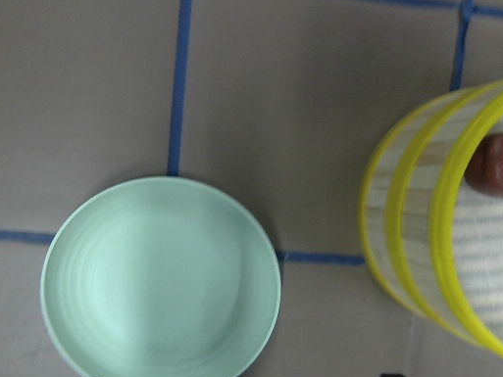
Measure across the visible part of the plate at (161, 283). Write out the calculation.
Real span ≈ 20.1 cm
Edge pixels: (41, 290), (279, 290)
Apparent span = 279 − 41 = 238 px
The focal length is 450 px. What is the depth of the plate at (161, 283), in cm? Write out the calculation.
Depth = focal length × real span / apparent span = 450 × 20.1 / 238 = 38.0 cm
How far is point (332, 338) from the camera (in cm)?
43.0
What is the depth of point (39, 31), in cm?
37.3
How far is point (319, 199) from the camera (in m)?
0.411
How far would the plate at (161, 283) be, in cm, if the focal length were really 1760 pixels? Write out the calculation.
Depth = focal length × real span / apparent span = 1760 × 20.1 / 238 = 148.6 cm
